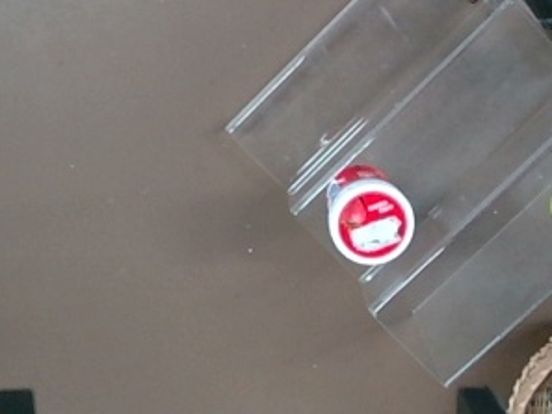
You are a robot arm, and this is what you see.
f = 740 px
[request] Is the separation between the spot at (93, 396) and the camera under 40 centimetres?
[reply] No.
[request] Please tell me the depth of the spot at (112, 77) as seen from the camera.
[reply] 59.9 centimetres from the camera.
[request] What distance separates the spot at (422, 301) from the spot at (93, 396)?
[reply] Somewhere around 29.6 centimetres.
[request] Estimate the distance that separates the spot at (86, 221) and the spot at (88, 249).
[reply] Roughly 2.4 centimetres.
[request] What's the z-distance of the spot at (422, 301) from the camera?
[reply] That's 60.2 centimetres.
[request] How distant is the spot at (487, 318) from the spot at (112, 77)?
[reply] Roughly 35.5 centimetres.
